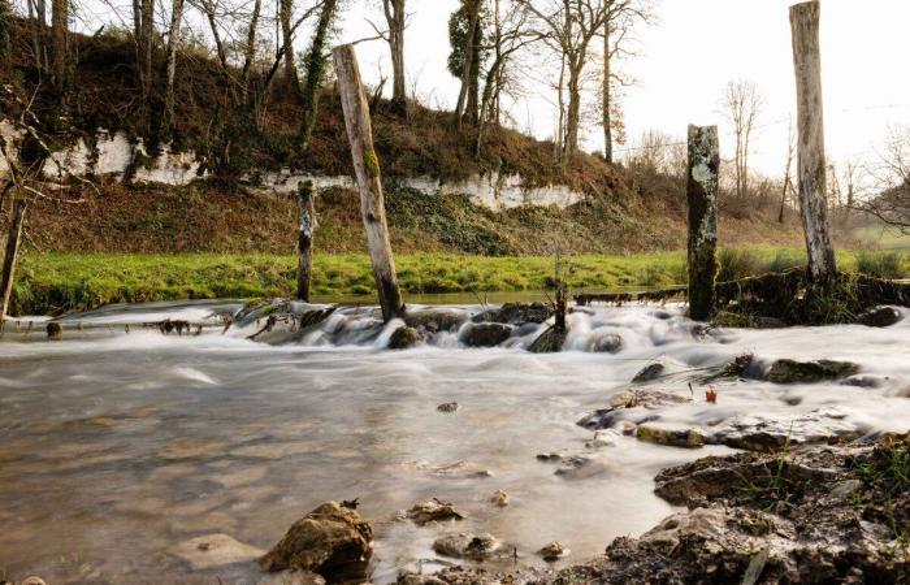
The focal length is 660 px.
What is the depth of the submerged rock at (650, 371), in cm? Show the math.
Edges: (631, 380), (665, 368)
True size ≈ 35.7 cm
Size in pixels = √((665 − 631)² + (380 − 368)²) = 36 px
Distance from the camera = focal length × true size / size in pixels = 660 × 35.7 / 36 = 654.5 cm
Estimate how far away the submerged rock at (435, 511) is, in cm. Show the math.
Edges: (408, 518), (460, 511)
True size ≈ 24.6 cm
Size in pixels = √((460 − 408)² + (518 − 511)²) = 52 px
Distance from the camera = focal length × true size / size in pixels = 660 × 24.6 / 52 = 312.2 cm
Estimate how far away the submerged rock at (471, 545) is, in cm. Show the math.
Edges: (431, 545), (501, 547)
True size ≈ 28.2 cm
Size in pixels = √((501 − 431)² + (547 − 545)²) = 70 px
Distance from the camera = focal length × true size / size in pixels = 660 × 28.2 / 70 = 265.9 cm
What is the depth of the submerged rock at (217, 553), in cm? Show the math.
Edges: (178, 558), (256, 547)
True size ≈ 32.9 cm
Size in pixels = √((256 − 178)² + (558 − 547)²) = 79 px
Distance from the camera = focal length × true size / size in pixels = 660 × 32.9 / 79 = 274.9 cm
